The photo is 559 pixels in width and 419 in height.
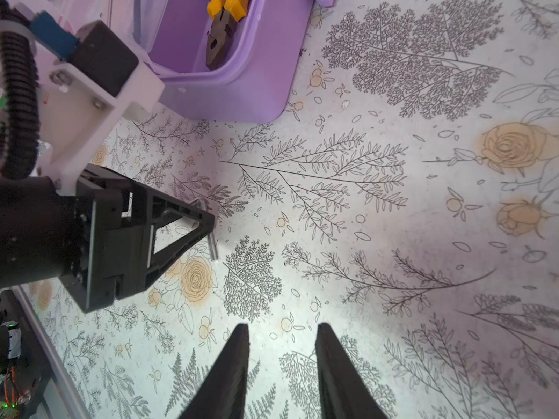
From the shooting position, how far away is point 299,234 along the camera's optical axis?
184mm

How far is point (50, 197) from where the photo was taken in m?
0.127

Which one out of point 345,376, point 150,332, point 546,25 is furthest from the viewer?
point 150,332

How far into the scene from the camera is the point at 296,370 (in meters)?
0.168

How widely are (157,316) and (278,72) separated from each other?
0.793 feet

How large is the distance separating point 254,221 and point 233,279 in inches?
1.97

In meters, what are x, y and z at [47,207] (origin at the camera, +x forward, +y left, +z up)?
(0.124, 0.122, 0.001)

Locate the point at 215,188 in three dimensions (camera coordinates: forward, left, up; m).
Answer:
(0.233, 0.063, 0.019)

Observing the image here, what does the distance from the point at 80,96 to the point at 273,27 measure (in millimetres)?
127

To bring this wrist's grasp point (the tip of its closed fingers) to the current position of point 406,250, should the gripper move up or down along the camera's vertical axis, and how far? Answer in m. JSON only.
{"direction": "up", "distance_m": 0.024}

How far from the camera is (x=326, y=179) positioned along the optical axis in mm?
182

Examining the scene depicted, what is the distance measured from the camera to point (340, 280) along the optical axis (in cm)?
16.5

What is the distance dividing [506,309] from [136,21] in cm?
31.4

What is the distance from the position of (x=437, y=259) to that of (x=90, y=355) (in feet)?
1.191

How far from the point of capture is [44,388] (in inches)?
11.77

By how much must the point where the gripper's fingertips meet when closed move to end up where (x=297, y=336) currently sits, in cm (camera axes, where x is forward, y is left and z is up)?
(7.7, -1.3, -3.7)

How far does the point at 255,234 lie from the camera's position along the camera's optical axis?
7.98 inches

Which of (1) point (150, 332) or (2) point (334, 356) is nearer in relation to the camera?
(2) point (334, 356)

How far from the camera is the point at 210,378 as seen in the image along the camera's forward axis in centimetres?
6.7

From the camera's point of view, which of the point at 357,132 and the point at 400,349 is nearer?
the point at 400,349

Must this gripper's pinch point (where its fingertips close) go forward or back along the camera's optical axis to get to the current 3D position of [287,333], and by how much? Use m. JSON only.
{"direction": "forward", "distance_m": 0.080}

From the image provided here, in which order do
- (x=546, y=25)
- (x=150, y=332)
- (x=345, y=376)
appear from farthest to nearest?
(x=150, y=332) > (x=546, y=25) > (x=345, y=376)

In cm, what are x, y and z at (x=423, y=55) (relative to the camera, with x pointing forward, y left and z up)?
(16.5, -10.4, 10.4)

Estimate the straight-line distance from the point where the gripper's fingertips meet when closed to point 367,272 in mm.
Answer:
86

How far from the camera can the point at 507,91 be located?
139 mm

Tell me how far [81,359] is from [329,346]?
0.342 metres

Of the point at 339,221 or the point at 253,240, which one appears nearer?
the point at 339,221
